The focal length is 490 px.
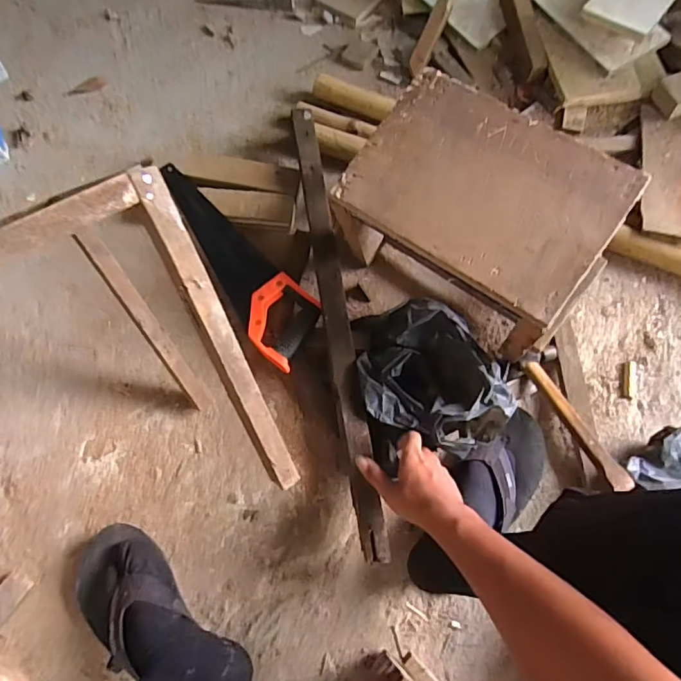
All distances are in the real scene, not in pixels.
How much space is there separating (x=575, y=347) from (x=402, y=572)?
425mm

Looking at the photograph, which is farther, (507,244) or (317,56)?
(317,56)

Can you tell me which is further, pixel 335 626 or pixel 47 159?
pixel 47 159

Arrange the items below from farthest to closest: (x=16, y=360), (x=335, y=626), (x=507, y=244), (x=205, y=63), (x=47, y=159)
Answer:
(x=205, y=63) → (x=47, y=159) → (x=16, y=360) → (x=335, y=626) → (x=507, y=244)

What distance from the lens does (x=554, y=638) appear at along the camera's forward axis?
1.129 feet

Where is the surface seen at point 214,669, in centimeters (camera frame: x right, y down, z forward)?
(-14.0, 36.4, 54.7)

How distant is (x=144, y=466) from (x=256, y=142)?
626 millimetres

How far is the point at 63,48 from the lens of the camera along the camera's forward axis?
1.063 metres

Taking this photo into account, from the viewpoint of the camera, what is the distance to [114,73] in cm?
102.9

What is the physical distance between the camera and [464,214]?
61.7 centimetres

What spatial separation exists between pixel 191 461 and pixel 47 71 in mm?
890

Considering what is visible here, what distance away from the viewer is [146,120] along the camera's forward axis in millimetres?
975

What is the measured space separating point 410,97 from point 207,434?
55.4 centimetres

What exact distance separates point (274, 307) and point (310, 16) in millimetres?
739

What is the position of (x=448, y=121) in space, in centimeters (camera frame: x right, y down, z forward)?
(14.1, -28.5, 64.3)

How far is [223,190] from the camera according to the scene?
0.866 metres

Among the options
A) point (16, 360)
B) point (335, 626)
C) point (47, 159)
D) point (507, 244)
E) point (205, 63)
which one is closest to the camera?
point (507, 244)

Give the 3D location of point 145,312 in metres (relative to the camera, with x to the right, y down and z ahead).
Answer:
(-0.260, -0.037, 0.658)

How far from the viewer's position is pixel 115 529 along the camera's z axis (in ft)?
2.139

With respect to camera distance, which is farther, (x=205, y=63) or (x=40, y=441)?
(x=205, y=63)

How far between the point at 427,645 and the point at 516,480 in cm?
25.3

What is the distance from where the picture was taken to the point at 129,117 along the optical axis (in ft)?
3.211

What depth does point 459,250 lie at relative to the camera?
0.602 m
